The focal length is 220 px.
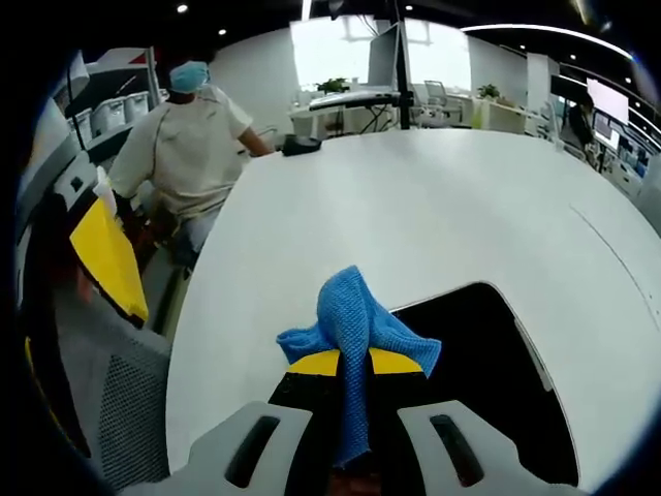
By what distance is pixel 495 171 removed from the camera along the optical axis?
30.2 centimetres

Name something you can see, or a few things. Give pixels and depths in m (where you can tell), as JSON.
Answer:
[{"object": "blue cloth", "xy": [354, 315], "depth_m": 0.118}, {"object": "chair", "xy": [119, 398]}, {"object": "mirror", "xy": [486, 382]}]

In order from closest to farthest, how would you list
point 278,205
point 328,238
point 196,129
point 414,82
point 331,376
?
point 331,376 → point 328,238 → point 278,205 → point 196,129 → point 414,82

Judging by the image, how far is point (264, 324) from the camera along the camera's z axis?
157 millimetres

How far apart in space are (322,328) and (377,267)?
79 millimetres

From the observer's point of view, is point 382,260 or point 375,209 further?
point 375,209

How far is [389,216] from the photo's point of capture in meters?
0.234

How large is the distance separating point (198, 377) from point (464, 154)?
528mm

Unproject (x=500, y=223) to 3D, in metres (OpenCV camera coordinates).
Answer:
(0.181, -0.034, 0.201)

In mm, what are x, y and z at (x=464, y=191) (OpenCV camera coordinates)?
(166, -84, 258)

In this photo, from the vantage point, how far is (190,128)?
0.553 meters

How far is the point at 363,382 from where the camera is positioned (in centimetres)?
9.2

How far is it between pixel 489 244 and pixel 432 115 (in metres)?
3.722

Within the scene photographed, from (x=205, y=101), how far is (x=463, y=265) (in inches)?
36.78

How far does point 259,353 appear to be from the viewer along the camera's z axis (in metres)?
0.139

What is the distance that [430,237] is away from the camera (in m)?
0.202

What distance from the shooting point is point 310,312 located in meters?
0.161

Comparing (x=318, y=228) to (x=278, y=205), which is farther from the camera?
(x=278, y=205)
